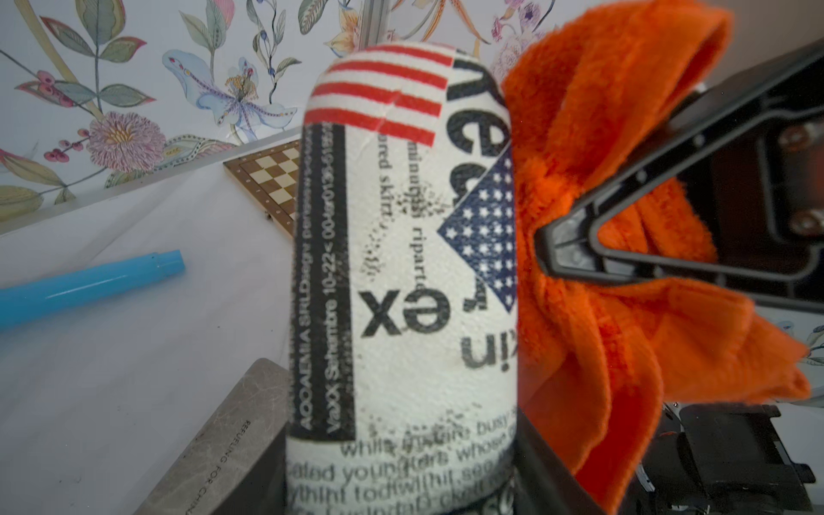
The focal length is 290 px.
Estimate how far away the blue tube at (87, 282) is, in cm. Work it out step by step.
Physical span ≈ 3.1 cm
Edges: (83, 270), (93, 300)
Apparent span = √((93 - 83)² + (300 - 270)²) = 32 px
Distance from the camera = focal length · physical span / apparent span = 290 · 3.1 / 32 = 28.1 cm
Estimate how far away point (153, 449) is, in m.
0.255
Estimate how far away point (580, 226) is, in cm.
8.6
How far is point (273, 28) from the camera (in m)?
0.491
